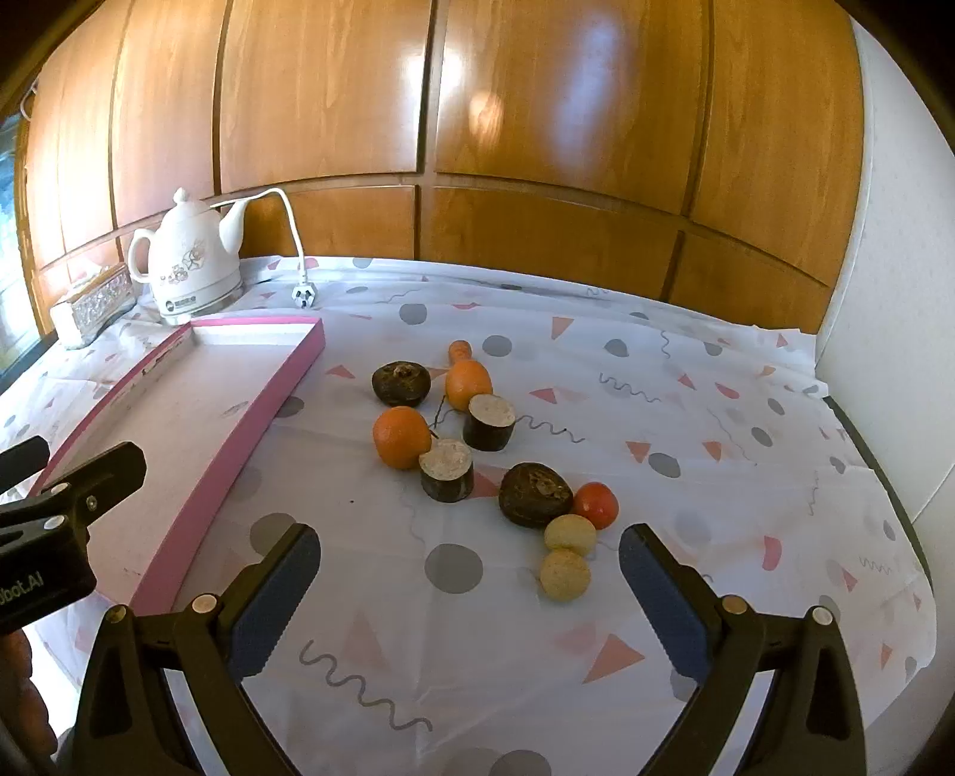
Looking at the smooth orange at column 399, row 432, how wide is it?
(A) 3.4 centimeters
(B) 7.4 centimeters
Answer:
A
Which object lies further away from the lens, the white teapot at column 194, row 276 or the smooth orange at column 399, row 432?
(A) the white teapot
(B) the smooth orange
Answer:
A
Which has more distance from the camera: the red tomato at column 595, row 502 or the dark round fruit at column 403, row 384?
(A) the dark round fruit
(B) the red tomato
Answer:
A
